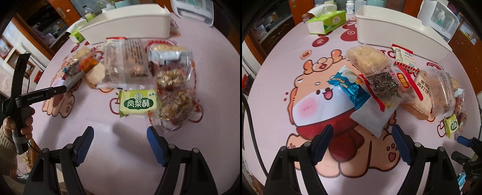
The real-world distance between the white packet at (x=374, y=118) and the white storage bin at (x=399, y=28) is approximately 210 millimetres.
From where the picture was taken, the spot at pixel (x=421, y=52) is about 206 millimetres away.
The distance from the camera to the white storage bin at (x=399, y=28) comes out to 153 millimetres.
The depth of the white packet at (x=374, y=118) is 129 millimetres.
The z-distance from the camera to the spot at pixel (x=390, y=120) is 148 millimetres.
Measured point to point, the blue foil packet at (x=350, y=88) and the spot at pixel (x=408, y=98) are 95 millimetres apart.
